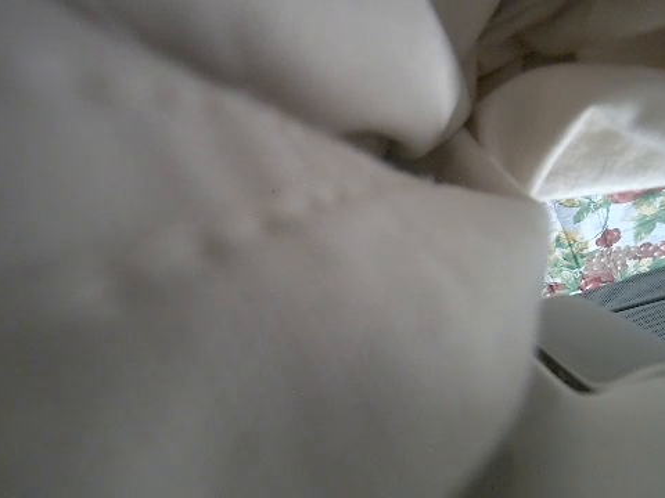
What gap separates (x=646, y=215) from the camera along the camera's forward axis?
1.605 ft

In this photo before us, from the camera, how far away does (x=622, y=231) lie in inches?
20.30

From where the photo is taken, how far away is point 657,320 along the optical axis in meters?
1.02

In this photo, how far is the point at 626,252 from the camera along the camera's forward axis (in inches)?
21.05

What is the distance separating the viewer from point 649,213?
1.596ft

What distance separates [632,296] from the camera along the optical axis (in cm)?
102.8

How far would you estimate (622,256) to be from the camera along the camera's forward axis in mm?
541
